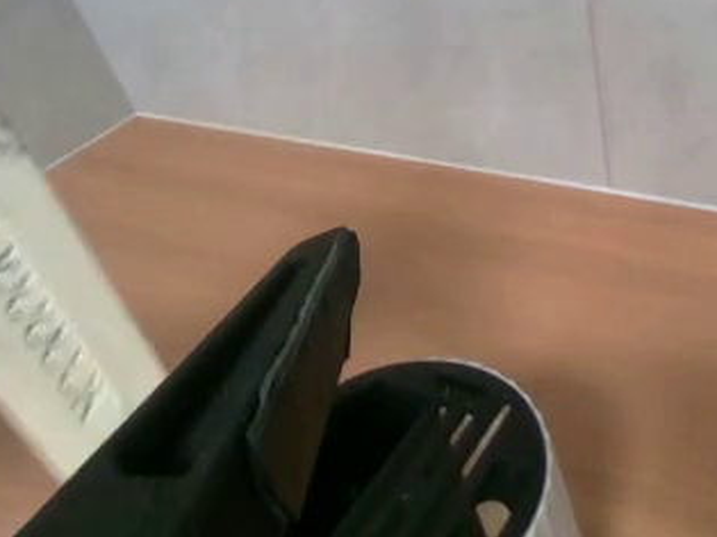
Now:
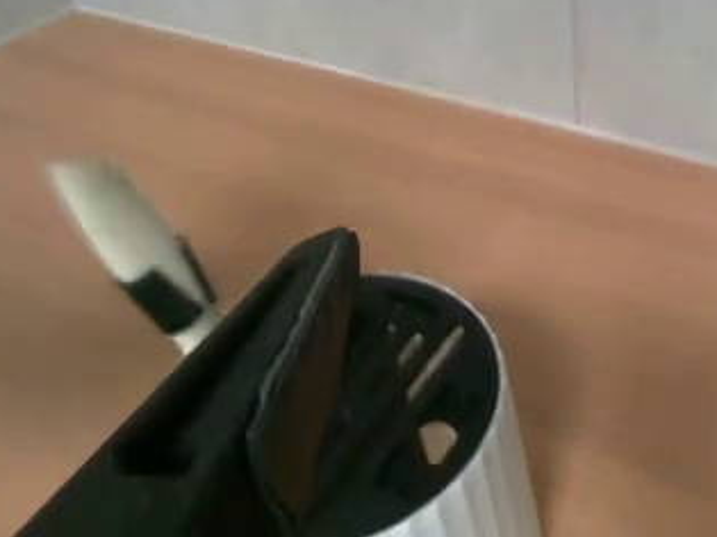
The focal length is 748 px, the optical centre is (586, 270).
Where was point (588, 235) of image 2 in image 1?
[627, 295]
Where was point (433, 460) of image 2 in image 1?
[490, 536]
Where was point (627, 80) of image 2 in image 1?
[653, 142]
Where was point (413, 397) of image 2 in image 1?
[466, 476]
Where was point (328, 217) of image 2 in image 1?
[378, 295]
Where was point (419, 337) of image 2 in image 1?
[470, 418]
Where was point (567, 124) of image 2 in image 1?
[600, 186]
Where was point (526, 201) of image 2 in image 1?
[565, 265]
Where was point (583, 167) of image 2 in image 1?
[618, 227]
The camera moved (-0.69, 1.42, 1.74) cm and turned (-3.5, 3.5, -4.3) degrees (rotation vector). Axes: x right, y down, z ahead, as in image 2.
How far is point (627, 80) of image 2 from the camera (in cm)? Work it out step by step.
In image 1: (653, 142)
Lens distortion: small
Corrected for the turn = (653, 142) rotated by (3.5, -3.5, 4.3) degrees = (619, 99)
Shift in y = 99 − 80 = 19 px
Pixels from centre = 99 − 270 = -171 px
Depth = (focal length × move down − pixels from centre × move ahead) / shift = (748 × 1.42 − (-171) × 1.74) / 19 = (1062.16 − (-297.54)) / 19 = 1359.7 / 19 = 71.6 cm
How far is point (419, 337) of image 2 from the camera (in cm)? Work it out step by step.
In image 1: (470, 418)
Lens distortion: small
Corrected for the turn = (470, 418) rotated by (3.5, -3.5, 4.3) degrees = (415, 362)
Shift in y = 362 − 337 = 25 px
Pixels from centre = 362 − 270 = 92 px
Depth = (focal length × move down − pixels from centre × move ahead) / shift = (748 × 1.42 − 92 × 1.74) / 25 = (1062.16 − 160.08) / 25 = 902.08 / 25 = 36.1 cm
